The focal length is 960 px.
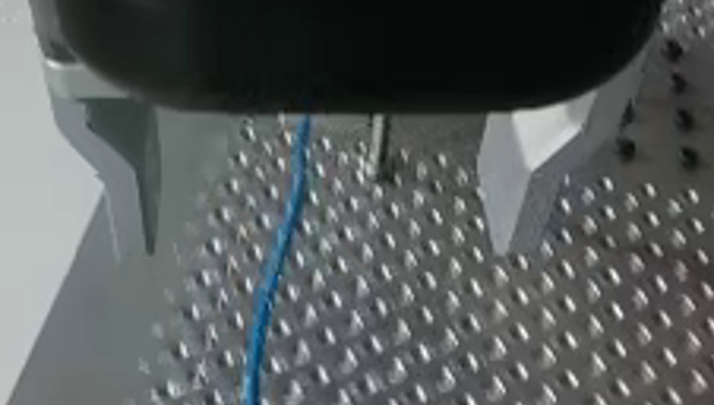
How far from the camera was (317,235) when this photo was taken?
45.7 centimetres

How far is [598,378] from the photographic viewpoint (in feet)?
1.36

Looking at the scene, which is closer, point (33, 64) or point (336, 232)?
point (336, 232)

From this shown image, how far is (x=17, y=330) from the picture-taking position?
1292 mm

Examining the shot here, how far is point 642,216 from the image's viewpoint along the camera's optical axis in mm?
482

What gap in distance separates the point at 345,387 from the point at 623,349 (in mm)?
120

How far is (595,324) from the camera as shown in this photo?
0.43 meters

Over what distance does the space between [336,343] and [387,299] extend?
3.4 centimetres

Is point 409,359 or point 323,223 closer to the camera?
point 409,359

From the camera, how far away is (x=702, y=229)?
0.48m

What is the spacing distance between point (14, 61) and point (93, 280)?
1369mm

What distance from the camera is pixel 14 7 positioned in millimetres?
1775

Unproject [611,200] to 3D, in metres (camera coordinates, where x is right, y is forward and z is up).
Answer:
(0.123, 0.488, 0.001)

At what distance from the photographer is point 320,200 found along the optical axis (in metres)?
0.47

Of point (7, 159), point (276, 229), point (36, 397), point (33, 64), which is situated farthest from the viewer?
point (33, 64)

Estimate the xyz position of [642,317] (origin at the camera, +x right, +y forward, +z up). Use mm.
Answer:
(123, 437, -50)

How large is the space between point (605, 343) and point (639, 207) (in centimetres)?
8.9

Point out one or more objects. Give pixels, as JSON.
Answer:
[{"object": "cable", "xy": [260, 324]}]
